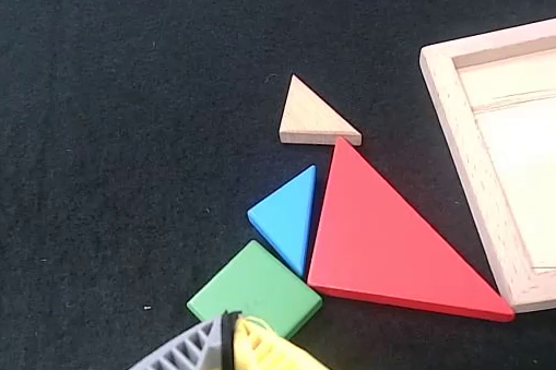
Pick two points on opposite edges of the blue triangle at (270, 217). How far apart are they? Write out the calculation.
Physical size ≈ 2.4 cm
Endpoints: (247, 216), (311, 221)
Size in pixels = √((311 - 247)² + (221 - 216)²) = 64 px
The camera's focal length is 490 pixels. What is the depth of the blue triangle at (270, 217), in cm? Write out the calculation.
Depth = focal length × physical size / size in pixels = 490 × 2.4 / 64 = 18.4 cm
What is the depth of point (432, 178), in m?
0.184
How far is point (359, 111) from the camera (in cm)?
20.3
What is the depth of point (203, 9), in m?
0.249
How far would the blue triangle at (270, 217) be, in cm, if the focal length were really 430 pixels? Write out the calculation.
Depth = focal length × physical size / size in pixels = 430 × 2.4 / 64 = 16.1 cm
